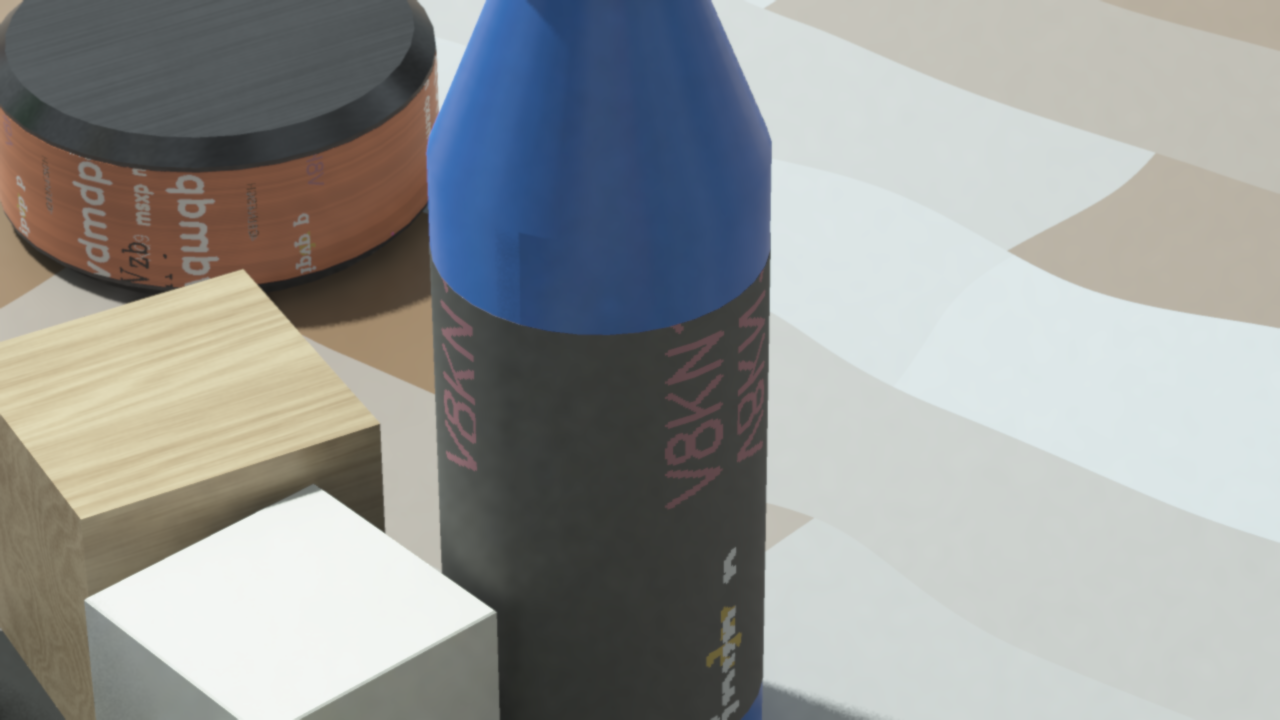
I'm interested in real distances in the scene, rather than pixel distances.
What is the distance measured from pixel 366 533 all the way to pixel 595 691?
43mm

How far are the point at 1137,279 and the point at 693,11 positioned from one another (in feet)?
0.70

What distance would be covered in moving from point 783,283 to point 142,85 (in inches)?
4.90

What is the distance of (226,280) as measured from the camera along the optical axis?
690 millimetres

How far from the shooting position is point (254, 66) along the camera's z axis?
0.78 m

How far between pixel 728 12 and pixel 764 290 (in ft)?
0.85

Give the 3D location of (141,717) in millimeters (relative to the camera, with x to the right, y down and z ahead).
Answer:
(-75, 54, 631)

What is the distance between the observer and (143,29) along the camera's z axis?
790 millimetres

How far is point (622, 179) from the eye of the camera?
23.09 inches

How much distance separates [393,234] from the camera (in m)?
0.79

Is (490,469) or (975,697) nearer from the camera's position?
(490,469)

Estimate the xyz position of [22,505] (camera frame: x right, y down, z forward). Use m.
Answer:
(-0.098, 0.023, 0.662)

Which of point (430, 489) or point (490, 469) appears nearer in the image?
point (490, 469)

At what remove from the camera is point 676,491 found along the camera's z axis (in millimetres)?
616

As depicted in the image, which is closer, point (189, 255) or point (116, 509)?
point (116, 509)

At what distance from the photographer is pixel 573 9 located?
581 millimetres

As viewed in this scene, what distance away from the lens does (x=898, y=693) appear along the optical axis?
2.236ft
